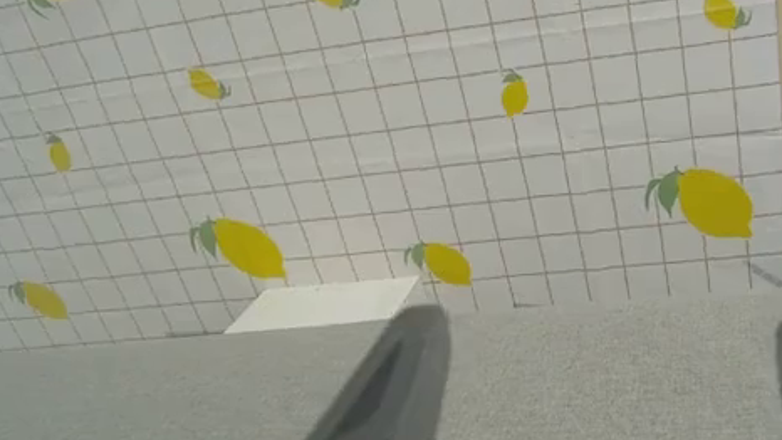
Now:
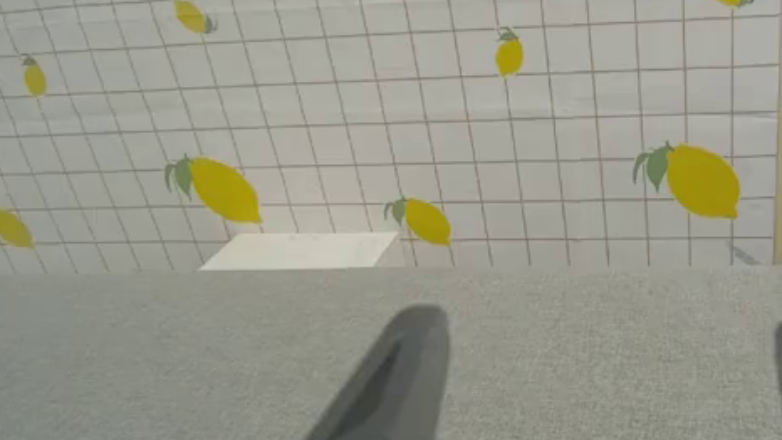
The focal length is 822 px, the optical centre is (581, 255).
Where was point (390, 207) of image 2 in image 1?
[409, 252]
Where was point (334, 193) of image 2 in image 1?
[355, 243]
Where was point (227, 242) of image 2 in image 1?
[254, 299]
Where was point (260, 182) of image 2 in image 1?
[283, 238]
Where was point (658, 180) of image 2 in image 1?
[670, 204]
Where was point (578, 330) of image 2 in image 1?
[594, 367]
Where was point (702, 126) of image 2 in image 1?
[709, 148]
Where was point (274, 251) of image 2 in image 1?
[300, 304]
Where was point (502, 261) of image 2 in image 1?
[524, 296]
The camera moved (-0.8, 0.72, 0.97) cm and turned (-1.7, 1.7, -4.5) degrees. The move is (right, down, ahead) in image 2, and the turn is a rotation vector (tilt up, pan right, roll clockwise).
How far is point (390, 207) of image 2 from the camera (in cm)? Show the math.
Match in image 1: (409, 252)
Lens distortion: small
Corrected for the turn = (409, 252) rotated by (1.7, -1.7, 4.5) degrees = (385, 213)
Disparity in y = 213 − 207 = 6 px, too small to triangulate
Estimated depth ≈ 100.0 cm
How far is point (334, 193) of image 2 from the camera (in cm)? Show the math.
Match in image 1: (355, 243)
Lens distortion: small
Corrected for the turn = (355, 243) rotated by (1.7, -1.7, 4.5) degrees = (331, 200)
Disparity in y = 200 − 193 = 7 px, too small to triangulate
Estimated depth ≈ 100.2 cm
